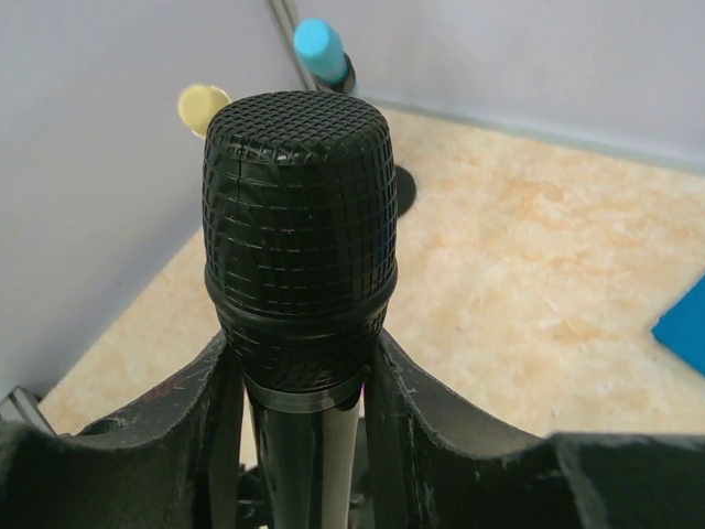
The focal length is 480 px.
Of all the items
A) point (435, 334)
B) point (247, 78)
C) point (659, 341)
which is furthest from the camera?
point (247, 78)

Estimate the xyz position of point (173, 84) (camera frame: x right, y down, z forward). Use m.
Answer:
(-0.275, -0.276, 0.712)

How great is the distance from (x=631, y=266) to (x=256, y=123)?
0.55 metres

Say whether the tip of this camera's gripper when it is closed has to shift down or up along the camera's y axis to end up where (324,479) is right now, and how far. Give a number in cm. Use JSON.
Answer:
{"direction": "down", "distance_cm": 4.0}

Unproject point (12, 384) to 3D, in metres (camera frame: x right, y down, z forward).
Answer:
(-0.513, 0.180, 0.678)

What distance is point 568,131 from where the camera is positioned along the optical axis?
2.215 ft

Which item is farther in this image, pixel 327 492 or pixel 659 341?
pixel 659 341

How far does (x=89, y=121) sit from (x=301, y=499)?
0.66 m

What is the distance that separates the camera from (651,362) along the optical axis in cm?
47.4

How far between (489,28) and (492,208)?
235mm

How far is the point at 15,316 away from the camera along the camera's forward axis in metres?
0.65

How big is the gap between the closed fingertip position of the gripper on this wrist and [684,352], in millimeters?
445

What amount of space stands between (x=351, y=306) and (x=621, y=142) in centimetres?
66.3

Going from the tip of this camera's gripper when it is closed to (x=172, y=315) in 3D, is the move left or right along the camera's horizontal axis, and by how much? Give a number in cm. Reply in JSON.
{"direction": "left", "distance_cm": 25.1}

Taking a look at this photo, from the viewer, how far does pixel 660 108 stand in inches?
22.99

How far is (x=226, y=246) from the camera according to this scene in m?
0.09

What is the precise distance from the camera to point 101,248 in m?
0.71

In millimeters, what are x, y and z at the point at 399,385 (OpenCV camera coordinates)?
(9, 24, 94)

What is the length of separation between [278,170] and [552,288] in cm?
52.0

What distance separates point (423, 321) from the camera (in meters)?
0.57

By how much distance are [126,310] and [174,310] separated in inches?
3.67

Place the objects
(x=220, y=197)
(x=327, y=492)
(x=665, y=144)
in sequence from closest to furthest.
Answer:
(x=220, y=197)
(x=327, y=492)
(x=665, y=144)

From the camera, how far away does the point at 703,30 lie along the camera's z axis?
0.50m

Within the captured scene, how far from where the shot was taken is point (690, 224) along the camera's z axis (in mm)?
546

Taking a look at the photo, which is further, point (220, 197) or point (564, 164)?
point (564, 164)

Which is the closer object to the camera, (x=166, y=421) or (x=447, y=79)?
(x=166, y=421)

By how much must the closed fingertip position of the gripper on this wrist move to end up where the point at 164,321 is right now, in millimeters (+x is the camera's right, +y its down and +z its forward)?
(-263, 62, 533)
